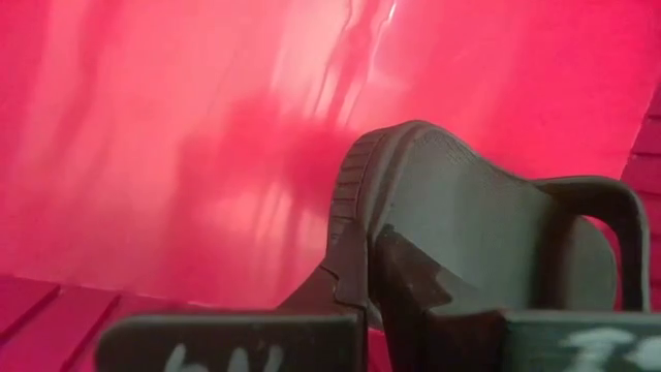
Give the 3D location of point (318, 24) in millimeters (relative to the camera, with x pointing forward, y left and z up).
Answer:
(216, 7, 103)

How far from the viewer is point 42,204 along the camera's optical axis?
19.4cm

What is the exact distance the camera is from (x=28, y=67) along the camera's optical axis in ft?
0.598

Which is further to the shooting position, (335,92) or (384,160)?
(335,92)

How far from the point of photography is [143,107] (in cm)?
19.9

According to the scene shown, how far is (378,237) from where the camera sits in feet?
0.298

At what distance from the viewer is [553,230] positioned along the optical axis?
22.0 centimetres

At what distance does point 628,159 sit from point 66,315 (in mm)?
418

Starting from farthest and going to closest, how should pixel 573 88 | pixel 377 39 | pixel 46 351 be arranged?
pixel 573 88 > pixel 377 39 > pixel 46 351

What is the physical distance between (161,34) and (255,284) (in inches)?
6.65

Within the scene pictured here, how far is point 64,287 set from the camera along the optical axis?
0.654 ft

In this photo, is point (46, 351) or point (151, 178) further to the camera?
point (151, 178)

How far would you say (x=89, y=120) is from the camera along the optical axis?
0.193 meters

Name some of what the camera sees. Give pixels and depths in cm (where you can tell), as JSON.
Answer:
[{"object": "black slide", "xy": [466, 227], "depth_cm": 18.2}, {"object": "strap", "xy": [620, 238]}]

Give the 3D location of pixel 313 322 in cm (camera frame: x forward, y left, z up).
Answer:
(3.4, 0.2, -1.4)

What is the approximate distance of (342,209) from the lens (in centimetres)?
11.9

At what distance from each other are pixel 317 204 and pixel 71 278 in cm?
15.9

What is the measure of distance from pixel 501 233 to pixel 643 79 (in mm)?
208
